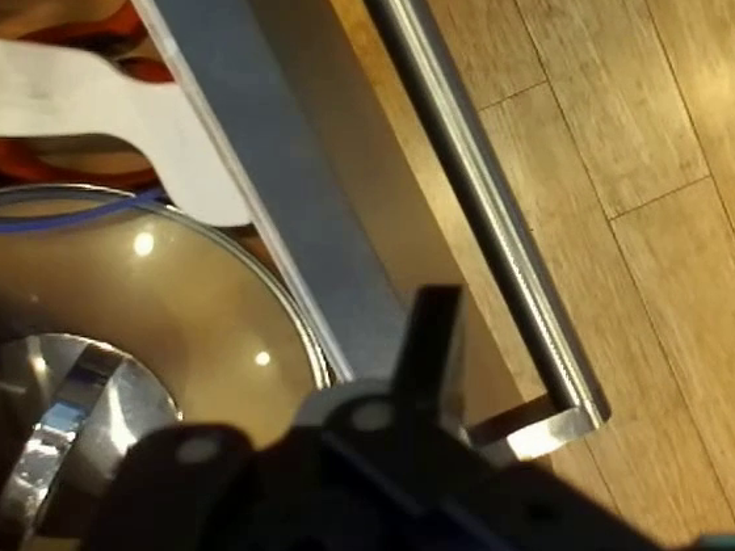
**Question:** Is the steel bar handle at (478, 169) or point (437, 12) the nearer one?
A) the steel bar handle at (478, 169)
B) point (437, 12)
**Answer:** A

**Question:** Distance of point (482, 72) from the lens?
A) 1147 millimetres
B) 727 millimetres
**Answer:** A

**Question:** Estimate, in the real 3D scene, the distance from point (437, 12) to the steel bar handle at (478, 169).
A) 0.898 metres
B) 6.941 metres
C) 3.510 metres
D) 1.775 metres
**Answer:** A

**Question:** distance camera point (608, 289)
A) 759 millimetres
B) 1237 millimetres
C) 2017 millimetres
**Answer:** B

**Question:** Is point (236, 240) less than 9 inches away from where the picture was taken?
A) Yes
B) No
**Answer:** B

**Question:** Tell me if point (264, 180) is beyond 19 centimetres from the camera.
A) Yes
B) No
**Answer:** A

